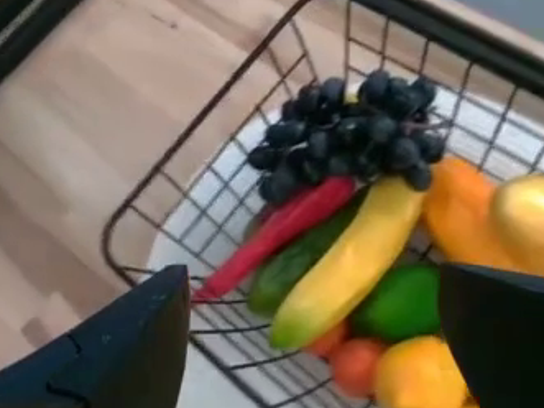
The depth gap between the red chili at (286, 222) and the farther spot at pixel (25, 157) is 13.7 centimetres.
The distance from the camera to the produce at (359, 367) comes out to 33.5 centimetres.
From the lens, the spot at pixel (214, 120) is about 46.8 centimetres away.
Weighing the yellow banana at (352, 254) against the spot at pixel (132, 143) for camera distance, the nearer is the yellow banana at (352, 254).
